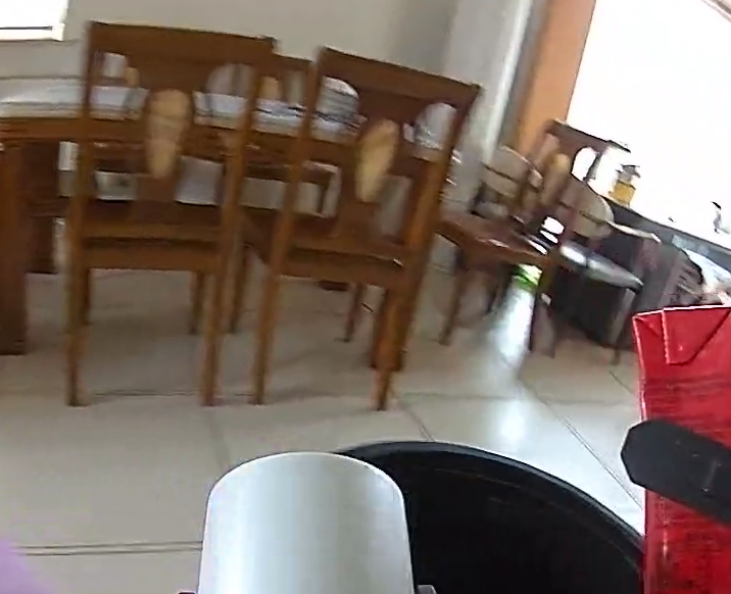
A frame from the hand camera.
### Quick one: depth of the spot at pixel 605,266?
About 2.85 m.

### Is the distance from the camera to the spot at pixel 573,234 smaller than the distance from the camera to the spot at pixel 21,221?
No.

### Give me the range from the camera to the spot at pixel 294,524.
About 0.10 m.

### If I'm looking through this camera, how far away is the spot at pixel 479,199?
About 3.51 m.

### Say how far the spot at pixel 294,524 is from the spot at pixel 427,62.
About 3.85 m.

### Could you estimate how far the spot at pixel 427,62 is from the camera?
About 3.63 m.

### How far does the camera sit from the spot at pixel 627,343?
About 3.19 m.

